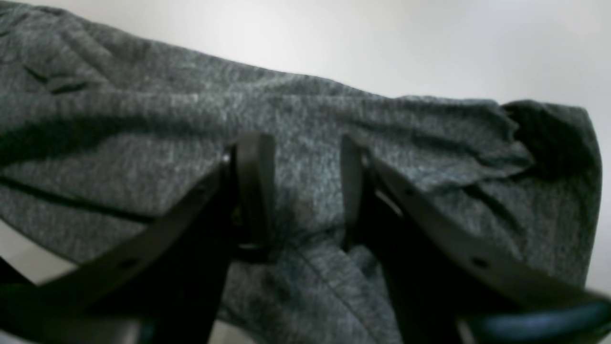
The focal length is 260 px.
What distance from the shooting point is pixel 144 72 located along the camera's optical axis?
14.6 cm

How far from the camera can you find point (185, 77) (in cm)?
14.5

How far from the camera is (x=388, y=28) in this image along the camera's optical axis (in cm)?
17.4

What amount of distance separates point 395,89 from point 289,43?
7.4 cm

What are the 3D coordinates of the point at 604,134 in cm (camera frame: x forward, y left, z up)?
(16.2, -18.9, 2.4)

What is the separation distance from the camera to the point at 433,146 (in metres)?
0.136

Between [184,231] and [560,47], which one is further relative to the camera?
[560,47]

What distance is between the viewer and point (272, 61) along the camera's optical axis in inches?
6.57

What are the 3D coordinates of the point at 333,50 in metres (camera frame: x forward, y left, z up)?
(0.169, -0.018, 0.079)

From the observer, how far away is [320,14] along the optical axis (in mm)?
175

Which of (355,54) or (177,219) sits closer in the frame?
(177,219)

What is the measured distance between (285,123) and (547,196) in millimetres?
140

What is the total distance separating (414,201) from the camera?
7.3 cm

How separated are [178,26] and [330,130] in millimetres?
127

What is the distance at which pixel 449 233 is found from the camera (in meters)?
0.061

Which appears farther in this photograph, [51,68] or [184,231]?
[51,68]

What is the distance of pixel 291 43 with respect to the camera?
17.0 cm

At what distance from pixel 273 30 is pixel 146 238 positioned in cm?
15.6

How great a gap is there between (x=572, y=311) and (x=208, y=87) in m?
0.156

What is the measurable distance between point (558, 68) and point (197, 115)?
0.750 feet

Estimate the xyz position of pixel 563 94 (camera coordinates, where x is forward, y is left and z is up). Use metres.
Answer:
(0.167, -0.167, 0.051)
